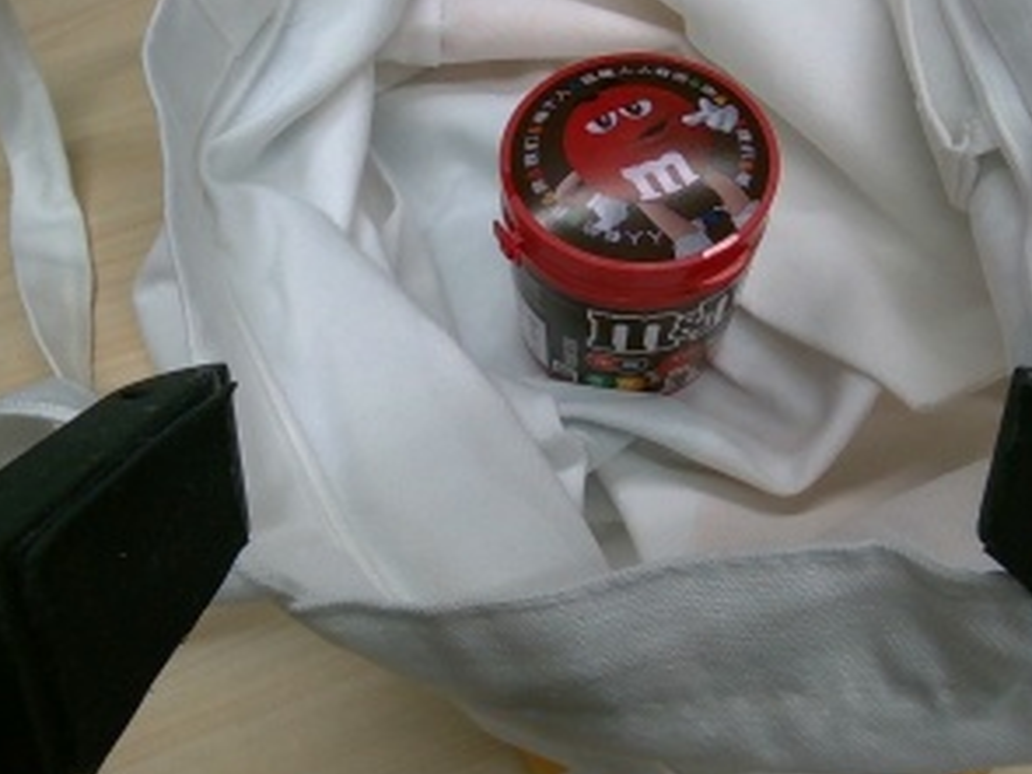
With 12 o'clock as straight ahead, which is closer to the direction of the floppy white cloth bag at pixel <680, 576> for a viewer in front of the camera looking back at it: 3 o'clock or 9 o'clock?

9 o'clock

Seen through the front of a slide of this image, which side holds the floppy white cloth bag at pixel <680, 576>, right or left?

right

